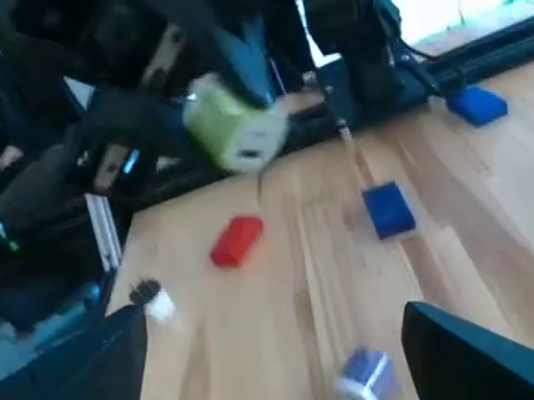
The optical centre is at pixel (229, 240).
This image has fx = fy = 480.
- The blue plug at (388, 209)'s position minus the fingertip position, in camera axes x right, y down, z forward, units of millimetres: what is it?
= 125, -45, 327
